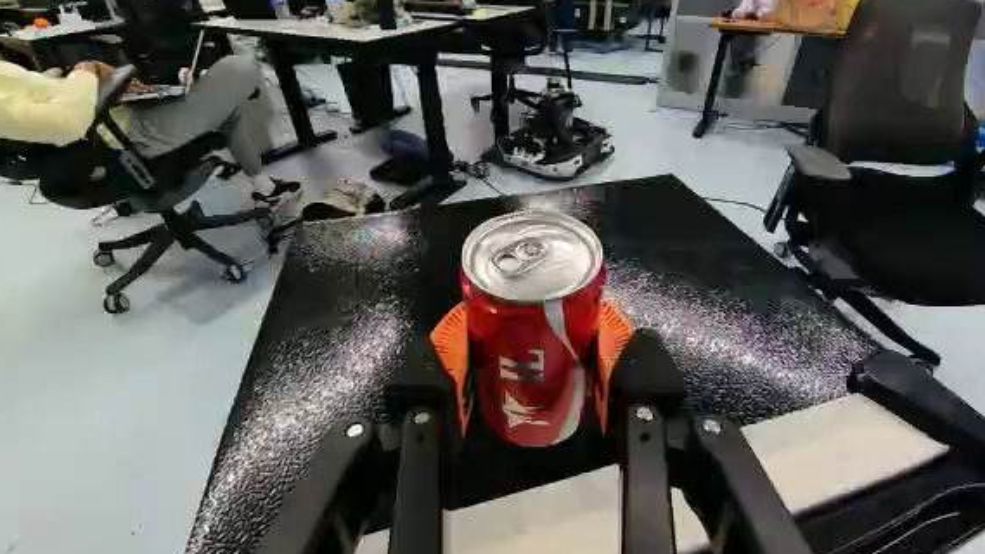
Tell me the width of the can at column 530, row 264 in the real world. I need it in cm.
5.2 centimeters
